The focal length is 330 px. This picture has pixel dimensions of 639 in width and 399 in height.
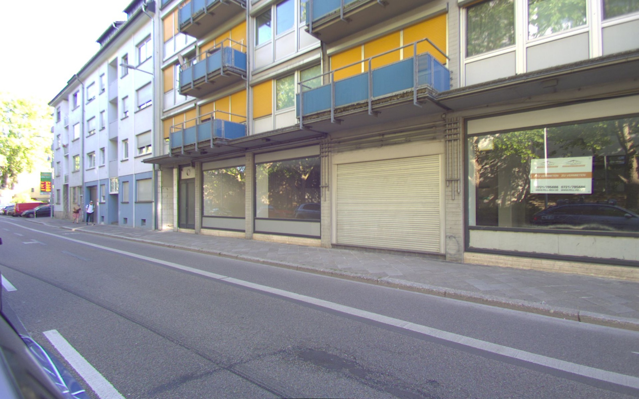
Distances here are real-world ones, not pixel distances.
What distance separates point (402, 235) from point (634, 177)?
49.1 ft

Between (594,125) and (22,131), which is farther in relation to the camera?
(22,131)

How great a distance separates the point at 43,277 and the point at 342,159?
7.88 meters

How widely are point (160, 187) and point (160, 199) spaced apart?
67 centimetres

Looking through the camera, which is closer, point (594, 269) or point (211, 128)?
point (594, 269)

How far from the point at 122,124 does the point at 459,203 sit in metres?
22.8

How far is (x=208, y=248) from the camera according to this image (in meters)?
11.5

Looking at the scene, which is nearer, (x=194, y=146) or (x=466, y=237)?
(x=466, y=237)

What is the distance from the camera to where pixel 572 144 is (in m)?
11.2

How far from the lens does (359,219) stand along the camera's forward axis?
9.78 meters

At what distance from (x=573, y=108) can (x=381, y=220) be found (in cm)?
484

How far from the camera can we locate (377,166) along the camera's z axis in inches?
373

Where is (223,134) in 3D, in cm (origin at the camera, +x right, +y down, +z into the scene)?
(-340, -232, 1244)

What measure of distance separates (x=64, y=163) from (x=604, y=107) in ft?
137

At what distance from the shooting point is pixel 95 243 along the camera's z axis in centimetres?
1434

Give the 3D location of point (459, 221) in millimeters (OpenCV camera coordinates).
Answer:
(3413, 532, 7830)

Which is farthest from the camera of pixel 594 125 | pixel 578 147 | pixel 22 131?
pixel 22 131

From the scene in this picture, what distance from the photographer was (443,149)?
8.18 meters

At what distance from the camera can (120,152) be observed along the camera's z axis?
74.6 feet

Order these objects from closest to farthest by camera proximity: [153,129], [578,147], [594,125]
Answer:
[594,125] < [578,147] < [153,129]

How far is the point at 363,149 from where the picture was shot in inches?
382

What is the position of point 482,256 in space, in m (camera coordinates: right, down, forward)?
(3.81, 1.28, 7.56)

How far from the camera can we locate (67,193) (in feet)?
112
